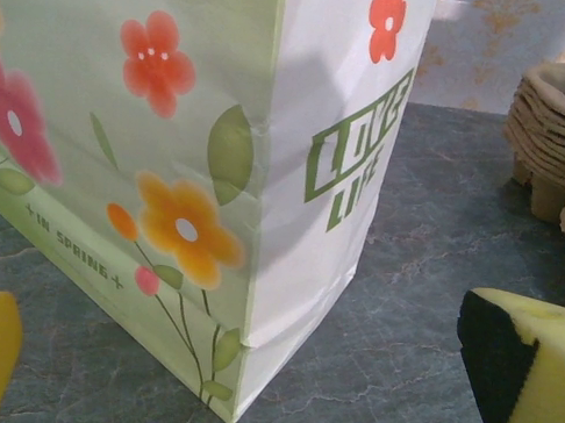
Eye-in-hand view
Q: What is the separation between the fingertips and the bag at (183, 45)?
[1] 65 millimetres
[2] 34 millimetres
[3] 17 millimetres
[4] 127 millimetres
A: [1]
